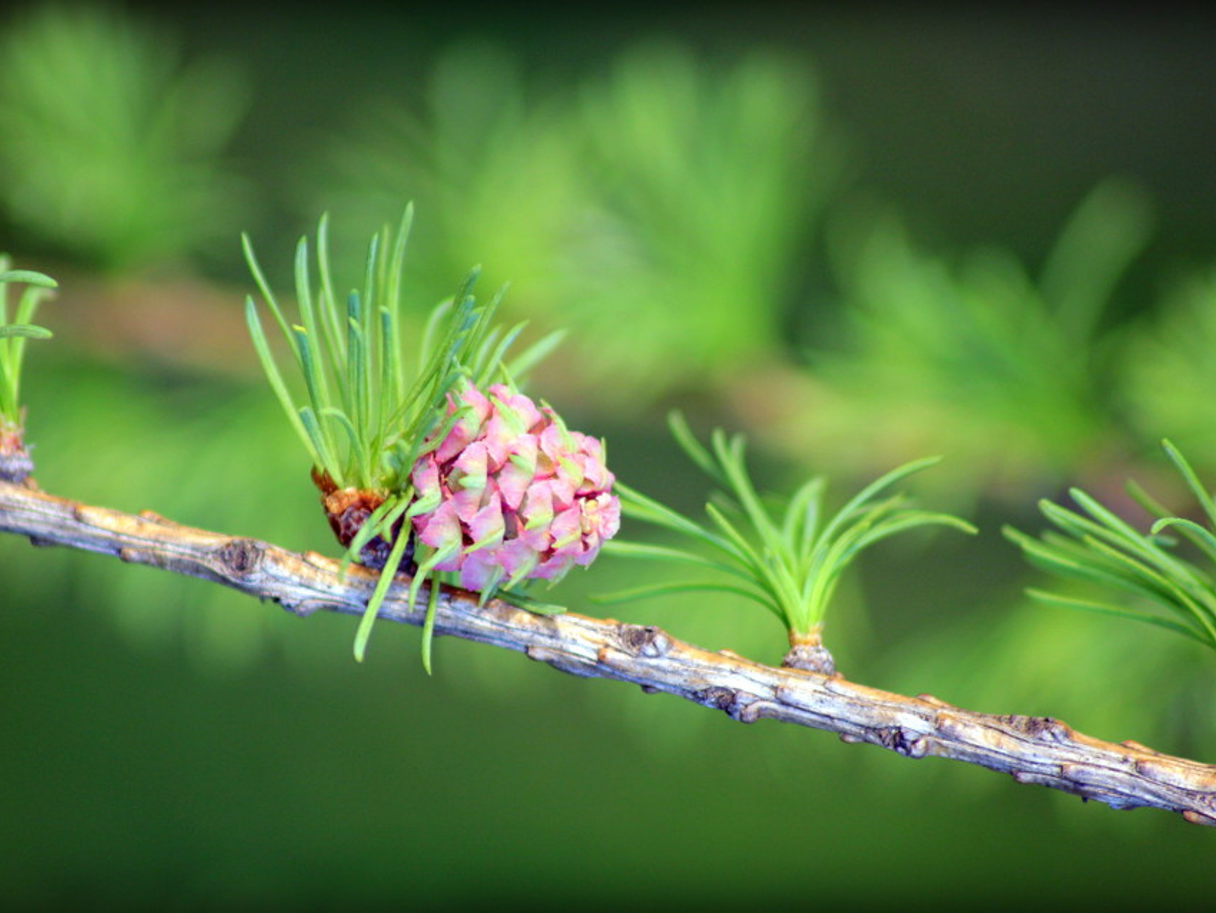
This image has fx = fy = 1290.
**Question:** From the camera, how far is the conifer sprig at column 774, row 541? [cm]
**Answer:** 9.5cm

**Question:** depth from camera for the surface at column 467, row 584
[cm]
**Answer:** 8.8cm

**Question:** is the camera less than 10cm away from the surface at column 471, row 493
Return a boolean.
**Answer:** True

**Question:** So how far away from us is the surface at column 373, row 424 in this picture? [cm]
**Answer:** 8.9cm

**Question:** In three-dimensional space, how far apart are the surface at column 373, row 424 and the conifer sprig at column 774, row 541? [cm]
**Answer:** 3.1cm

**Question:** The surface at column 493, row 559 — depth? [cm]
**Answer:** 8.6cm

